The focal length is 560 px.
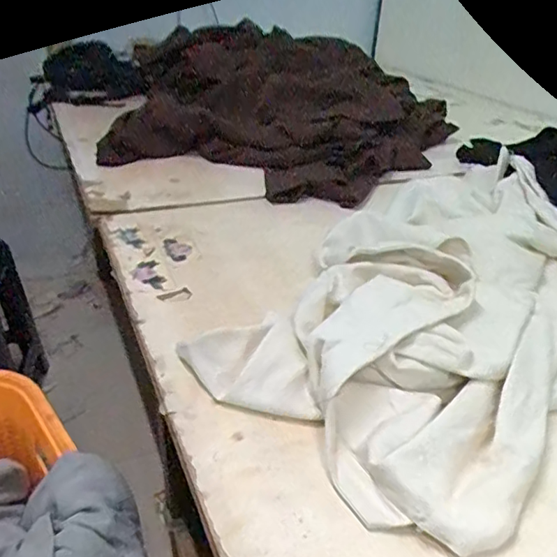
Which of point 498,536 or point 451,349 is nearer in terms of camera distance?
point 498,536

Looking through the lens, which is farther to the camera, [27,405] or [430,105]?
[430,105]

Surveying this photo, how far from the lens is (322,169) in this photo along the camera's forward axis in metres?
0.955

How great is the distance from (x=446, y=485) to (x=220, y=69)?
4.098ft

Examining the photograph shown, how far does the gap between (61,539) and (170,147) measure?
0.786 meters

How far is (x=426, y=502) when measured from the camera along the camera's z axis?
1.281 ft

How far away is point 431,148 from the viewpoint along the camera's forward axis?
109.3 cm

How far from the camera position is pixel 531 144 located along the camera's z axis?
2.971ft

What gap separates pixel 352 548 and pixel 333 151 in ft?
2.357

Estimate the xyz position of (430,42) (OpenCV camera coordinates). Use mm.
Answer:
(482, -750, 1783)

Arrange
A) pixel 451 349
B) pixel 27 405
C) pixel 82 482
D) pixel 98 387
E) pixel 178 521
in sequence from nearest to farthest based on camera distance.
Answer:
1. pixel 451 349
2. pixel 82 482
3. pixel 27 405
4. pixel 178 521
5. pixel 98 387

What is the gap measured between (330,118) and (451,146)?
0.888 feet

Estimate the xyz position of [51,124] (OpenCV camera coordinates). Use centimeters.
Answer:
(-49.3, -33.4, 122.1)

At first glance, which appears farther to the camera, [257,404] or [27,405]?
[27,405]

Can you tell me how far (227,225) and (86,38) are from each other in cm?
81.2

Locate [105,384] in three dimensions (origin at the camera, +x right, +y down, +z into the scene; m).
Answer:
(-0.484, 0.297, 1.568)

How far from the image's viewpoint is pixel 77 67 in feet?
4.427

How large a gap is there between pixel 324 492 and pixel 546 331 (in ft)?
0.925

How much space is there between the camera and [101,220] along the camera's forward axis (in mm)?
786

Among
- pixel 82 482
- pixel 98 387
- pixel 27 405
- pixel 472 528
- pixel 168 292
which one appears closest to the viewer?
pixel 472 528

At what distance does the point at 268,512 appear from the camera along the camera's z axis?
41.2 centimetres

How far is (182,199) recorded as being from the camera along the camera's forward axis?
854 mm

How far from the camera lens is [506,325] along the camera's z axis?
0.525 metres
